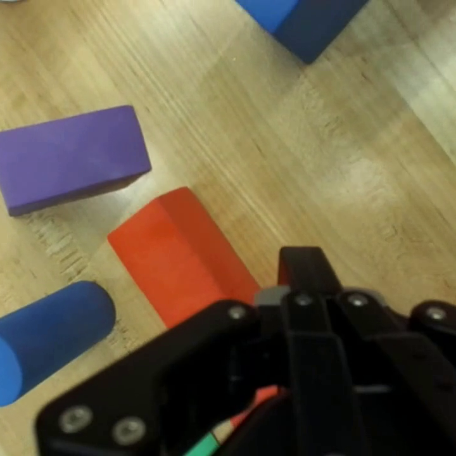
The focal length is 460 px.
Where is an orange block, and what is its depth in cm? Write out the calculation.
Pixel: (187, 270)
Edges: (143, 292), (223, 236)
Span in the image = sqrt((223 - 143)**2 + (292 - 236)**2) = 98 px
Actual span ~ 5.0 cm
Distance = focal length * actual span / span in the image = 460 * 5.0 / 98 = 23.5 cm
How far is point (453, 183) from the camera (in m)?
0.206
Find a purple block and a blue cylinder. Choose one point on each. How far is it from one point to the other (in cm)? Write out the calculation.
Purple block: pixel (69, 159), depth ~ 23.2 cm
Blue cylinder: pixel (18, 349), depth ~ 21.0 cm
Gap across the image ~ 9.1 cm
Depth gap = 23.2 - 21.0 = 2.2 cm
Total distance = sqrt(gap across the image**2 + depth gap**2) = sqrt(9.1**2 + 2.2**2) = 9.4 cm
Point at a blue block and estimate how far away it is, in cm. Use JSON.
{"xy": [305, 23], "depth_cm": 15.9}
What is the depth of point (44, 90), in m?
0.268
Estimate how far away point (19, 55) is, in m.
0.270
